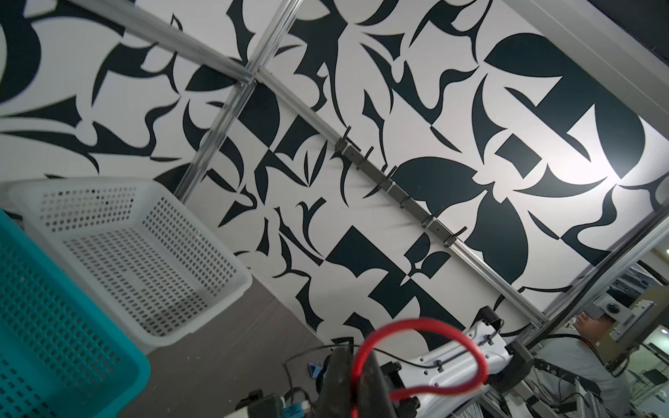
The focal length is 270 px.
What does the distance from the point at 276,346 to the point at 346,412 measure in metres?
0.690

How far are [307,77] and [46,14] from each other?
1.603 ft

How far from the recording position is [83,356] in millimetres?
383

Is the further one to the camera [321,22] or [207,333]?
[321,22]

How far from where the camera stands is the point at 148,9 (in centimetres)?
48.4

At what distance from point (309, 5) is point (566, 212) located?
0.825 m

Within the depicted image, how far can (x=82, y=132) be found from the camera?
0.540 meters

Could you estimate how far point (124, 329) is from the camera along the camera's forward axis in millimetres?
399

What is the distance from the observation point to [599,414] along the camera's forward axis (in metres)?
0.610

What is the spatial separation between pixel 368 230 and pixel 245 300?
1.241 feet

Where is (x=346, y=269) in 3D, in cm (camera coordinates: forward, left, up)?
(80.9, -3.8, -17.1)

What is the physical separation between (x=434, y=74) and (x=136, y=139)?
0.723 meters

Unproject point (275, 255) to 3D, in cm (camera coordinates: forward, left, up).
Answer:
(85.7, 18.0, -13.6)

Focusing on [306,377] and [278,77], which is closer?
[306,377]

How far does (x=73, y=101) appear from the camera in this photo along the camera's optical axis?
49.5 centimetres

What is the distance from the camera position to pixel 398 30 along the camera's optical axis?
677 mm

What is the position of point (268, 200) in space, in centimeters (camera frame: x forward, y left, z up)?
(83.6, 19.6, 2.3)

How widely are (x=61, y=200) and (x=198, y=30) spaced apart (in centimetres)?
40.2

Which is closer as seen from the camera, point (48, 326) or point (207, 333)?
point (48, 326)

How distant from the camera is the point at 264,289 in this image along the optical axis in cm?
81.2

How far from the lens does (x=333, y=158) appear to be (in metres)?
0.770
